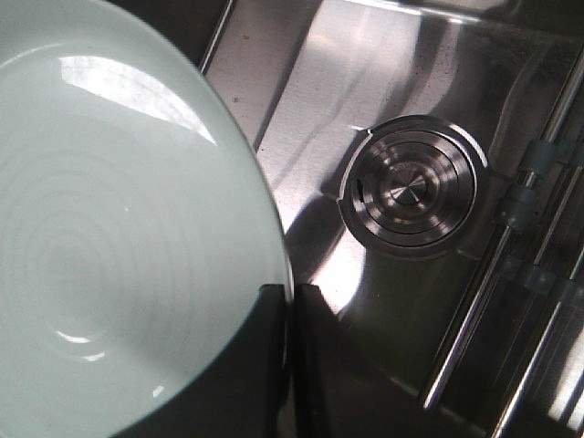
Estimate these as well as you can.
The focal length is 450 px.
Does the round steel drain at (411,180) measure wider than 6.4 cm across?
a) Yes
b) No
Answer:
a
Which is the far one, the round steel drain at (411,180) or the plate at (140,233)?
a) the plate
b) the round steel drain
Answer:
b
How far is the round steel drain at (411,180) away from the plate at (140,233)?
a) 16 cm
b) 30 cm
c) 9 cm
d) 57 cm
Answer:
b
